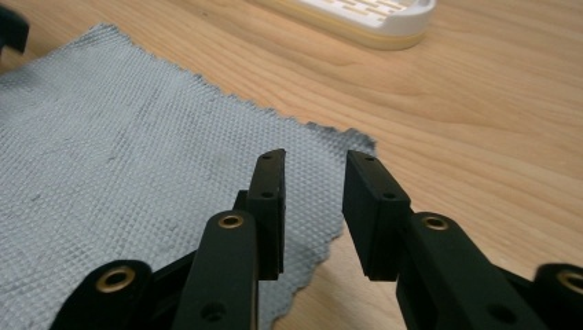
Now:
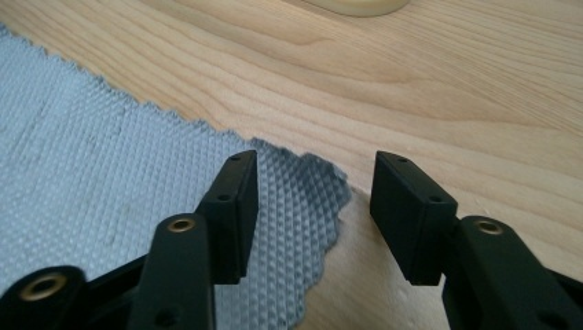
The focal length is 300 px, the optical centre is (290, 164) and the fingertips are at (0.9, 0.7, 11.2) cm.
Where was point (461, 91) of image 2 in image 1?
[455, 104]
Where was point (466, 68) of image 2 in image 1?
[460, 89]
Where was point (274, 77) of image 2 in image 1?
[318, 85]
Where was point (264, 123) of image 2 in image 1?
[312, 114]
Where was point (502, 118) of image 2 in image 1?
[484, 124]
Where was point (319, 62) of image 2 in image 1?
[352, 78]
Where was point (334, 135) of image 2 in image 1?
[362, 125]
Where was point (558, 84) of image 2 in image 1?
[527, 105]
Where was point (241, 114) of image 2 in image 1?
[295, 107]
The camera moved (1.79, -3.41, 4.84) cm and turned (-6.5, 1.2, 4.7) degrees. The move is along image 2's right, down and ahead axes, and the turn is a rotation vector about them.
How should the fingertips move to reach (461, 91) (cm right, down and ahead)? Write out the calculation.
In image 1: (455, 104)
Lens distortion: small
Without the rotation = (455, 104) rotated by (6.5, -1.2, -4.7) degrees = (445, 55)
Shift in y = 55 - 91 = -36 px
Pixels from centre = 55 - 164 = -109 px
Depth = (focal length * move down - pixels from centre * move ahead) / shift = (300 * (-3.41) - (-109) * 4.84) / (-36) = (-1023 - (-527.56)) / (-36) = -495.44 / (-36) = 13.8 cm
Right of the camera = (x - centre x) * depth / focal length = (461 - 290) * 13.8 / 300 = 7.9 cm
Down from the camera = (y - centre y) * depth / focal length = (91 - 164) * 13.8 / 300 = -3.4 cm
From the fingertips = (right, down, depth) - fingertips = (7.9, -3.4, 13.8) - (0.9, 0.7, 11.2) = (7.0, -4.1, 2.6) cm
If I closed now, would that point be between the fingertips? no
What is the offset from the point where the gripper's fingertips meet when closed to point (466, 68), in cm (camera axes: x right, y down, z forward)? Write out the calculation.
In image 1: (460, 89)
Lens distortion: small
Without the rotation = (460, 89) rotated by (6.5, -1.2, -4.7) degrees = (450, 39)
Shift in y = 39 - 68 = -29 px
Pixels from centre = 39 - 164 = -125 px
Depth = (focal length * move down - pixels from centre * move ahead) / shift = (300 * (-3.41) - (-125) * 4.84) / (-29) = (-1023 - (-605)) / (-29) = -418 / (-29) = 14.4 cm
Right of the camera: about 8.6 cm
Down from the camera: about -4.7 cm
From the fingertips = (right, down, depth) - fingertips = (8.6, -4.7, 14.4) - (0.9, 0.7, 11.2) = (7.7, -5.4, 3.2) cm
If I closed now, would that point be between the fingertips? no
